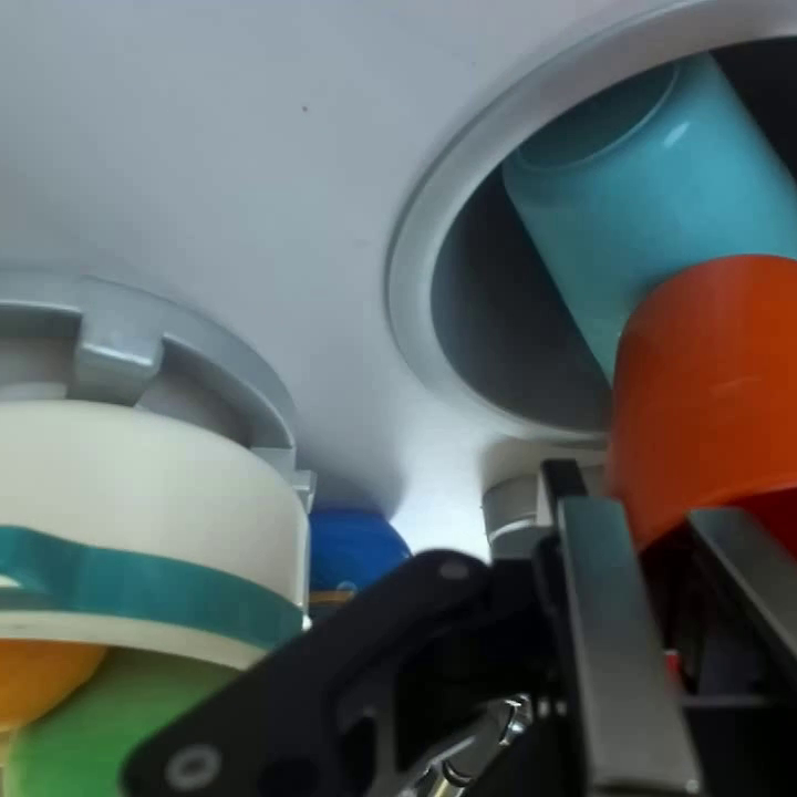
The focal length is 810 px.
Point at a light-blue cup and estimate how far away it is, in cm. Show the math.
Pixel: (651, 186)
Endpoints: (556, 283), (782, 163)
Span in pixels = √((782 − 556)² + (283 − 163)²) = 256 px
Actual span ≈ 6.1 cm
Distance = focal length × actual span / span in pixels = 810 × 6.1 / 256 = 19.3 cm
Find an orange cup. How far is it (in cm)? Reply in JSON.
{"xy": [778, 422], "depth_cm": 14.2}
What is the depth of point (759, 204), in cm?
19.0
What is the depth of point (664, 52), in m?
0.155
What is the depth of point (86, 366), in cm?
18.4
